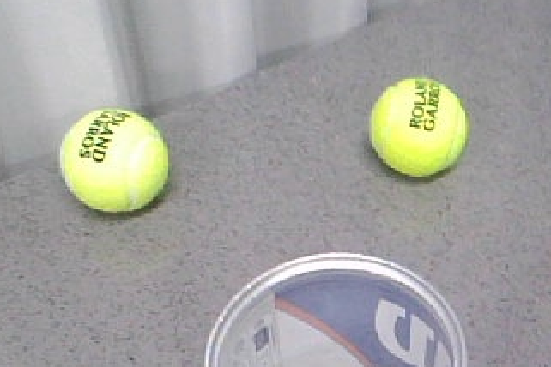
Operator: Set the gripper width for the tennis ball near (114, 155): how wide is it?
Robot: 6.5 centimetres
